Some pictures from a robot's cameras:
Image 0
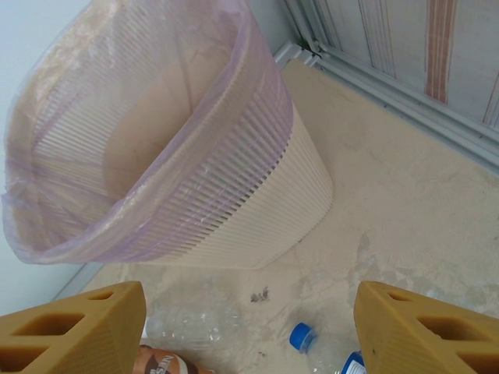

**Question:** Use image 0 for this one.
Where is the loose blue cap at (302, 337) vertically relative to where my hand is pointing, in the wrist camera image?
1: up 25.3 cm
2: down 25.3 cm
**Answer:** 2

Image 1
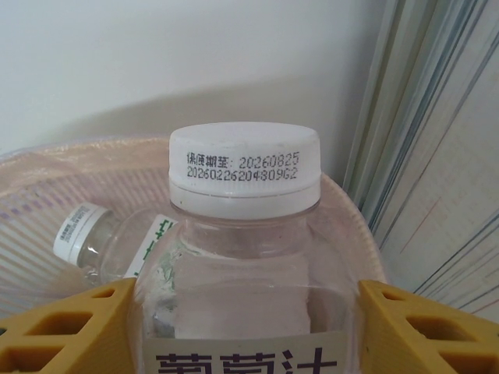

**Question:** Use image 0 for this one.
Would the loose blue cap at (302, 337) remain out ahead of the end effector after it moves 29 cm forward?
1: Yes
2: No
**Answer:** 2

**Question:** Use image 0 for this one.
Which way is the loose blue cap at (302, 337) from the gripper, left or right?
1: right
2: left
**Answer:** 1

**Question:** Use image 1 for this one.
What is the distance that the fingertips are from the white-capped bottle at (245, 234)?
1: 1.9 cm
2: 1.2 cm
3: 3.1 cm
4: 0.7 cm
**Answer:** 3

